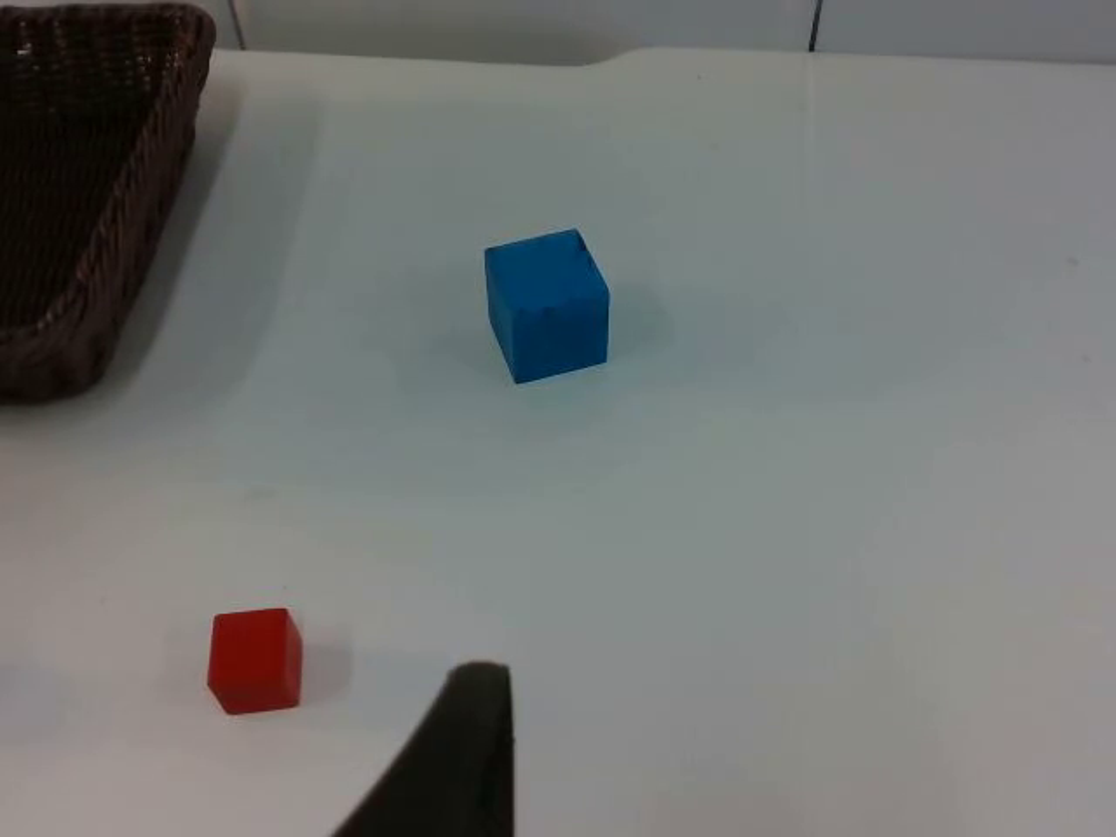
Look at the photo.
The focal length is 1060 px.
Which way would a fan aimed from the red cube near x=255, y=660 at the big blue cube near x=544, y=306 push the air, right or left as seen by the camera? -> right
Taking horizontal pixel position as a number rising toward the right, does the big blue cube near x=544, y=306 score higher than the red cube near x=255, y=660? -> yes
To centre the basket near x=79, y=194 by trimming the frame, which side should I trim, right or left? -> right
